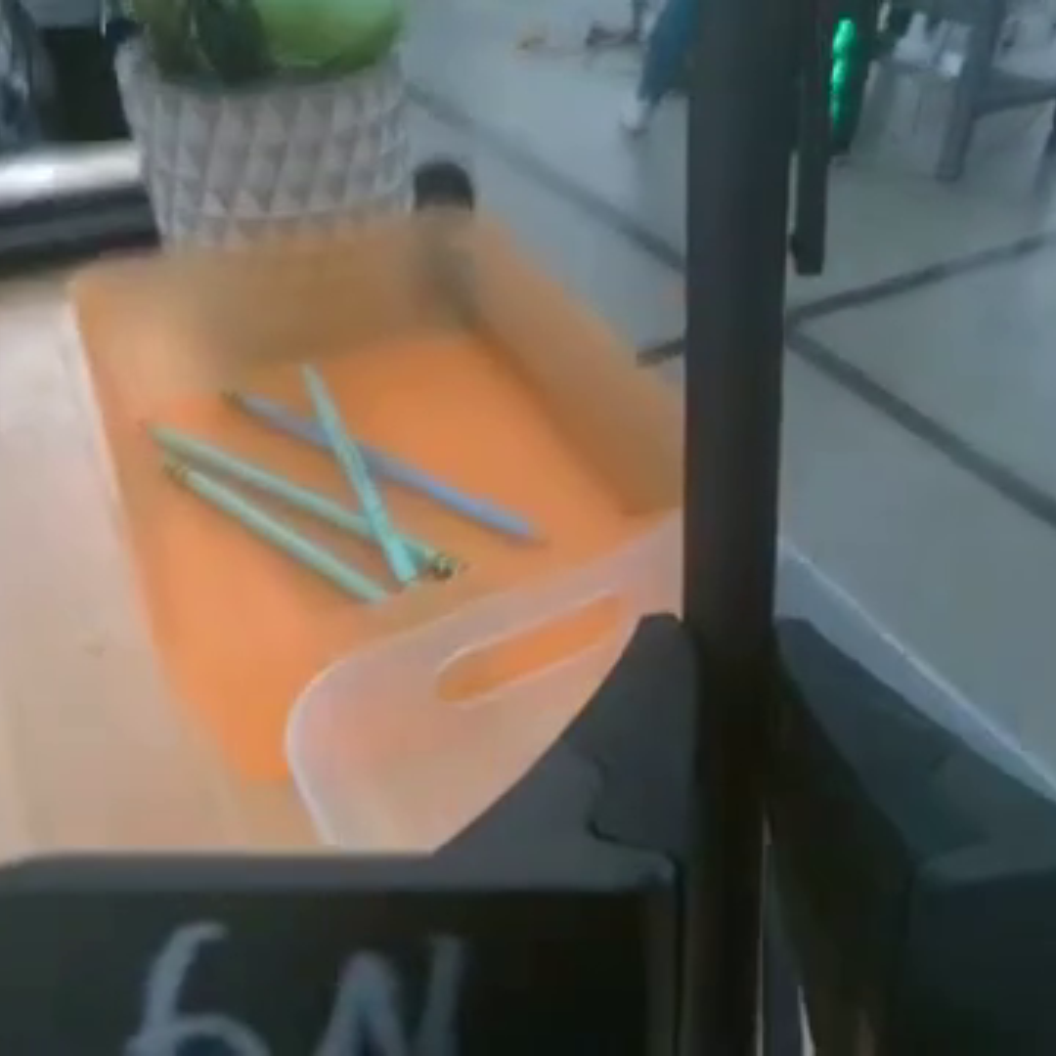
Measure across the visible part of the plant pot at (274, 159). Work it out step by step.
Actual size: about 12.6 cm
Opposite edges: (139, 145), (406, 145)
Size in pixels = 406 - 139 = 267 px
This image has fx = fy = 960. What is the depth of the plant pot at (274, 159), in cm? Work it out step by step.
Distance from the camera = focal length * actual size / size in pixels = 960 * 12.6 / 267 = 45.3 cm
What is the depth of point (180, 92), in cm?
42.9
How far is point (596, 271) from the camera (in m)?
2.358
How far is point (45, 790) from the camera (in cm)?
29.1
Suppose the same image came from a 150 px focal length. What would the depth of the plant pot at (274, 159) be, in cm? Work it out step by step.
Distance from the camera = focal length * actual size / size in pixels = 150 * 12.6 / 267 = 7.1 cm
